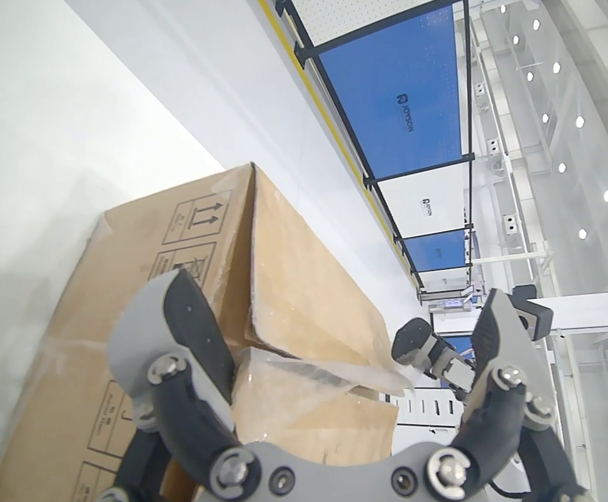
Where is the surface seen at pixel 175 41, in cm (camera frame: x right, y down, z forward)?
(-46.3, -75.1, 113.1)

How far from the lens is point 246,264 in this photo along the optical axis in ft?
0.557

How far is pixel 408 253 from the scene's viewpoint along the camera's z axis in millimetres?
3865

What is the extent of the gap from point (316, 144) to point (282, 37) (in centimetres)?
62.1

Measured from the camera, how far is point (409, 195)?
2.964 meters

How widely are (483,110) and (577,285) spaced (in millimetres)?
3710

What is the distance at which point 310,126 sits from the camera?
2.006 metres

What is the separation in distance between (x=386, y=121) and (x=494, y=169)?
413.3cm

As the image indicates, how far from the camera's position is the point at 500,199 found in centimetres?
517.2

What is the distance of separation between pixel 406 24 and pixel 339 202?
1.190m

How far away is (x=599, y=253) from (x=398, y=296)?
395.6 cm

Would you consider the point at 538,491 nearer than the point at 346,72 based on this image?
Yes

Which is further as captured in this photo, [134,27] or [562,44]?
[562,44]

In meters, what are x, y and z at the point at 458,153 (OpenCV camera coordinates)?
(1.359, -0.868, 2.471)

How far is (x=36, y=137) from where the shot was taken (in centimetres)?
23.9

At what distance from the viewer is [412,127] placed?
7.656ft

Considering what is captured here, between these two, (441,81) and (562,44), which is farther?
(562,44)

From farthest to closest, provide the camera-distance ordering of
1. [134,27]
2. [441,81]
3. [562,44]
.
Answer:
[562,44]
[441,81]
[134,27]

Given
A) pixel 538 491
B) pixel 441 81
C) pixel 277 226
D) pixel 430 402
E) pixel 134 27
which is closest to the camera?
pixel 538 491

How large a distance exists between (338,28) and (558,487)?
227.9 cm

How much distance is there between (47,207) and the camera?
0.238m

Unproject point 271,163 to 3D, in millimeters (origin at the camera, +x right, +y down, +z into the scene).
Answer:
(-163, -451, 1580)

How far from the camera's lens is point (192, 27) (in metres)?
1.206
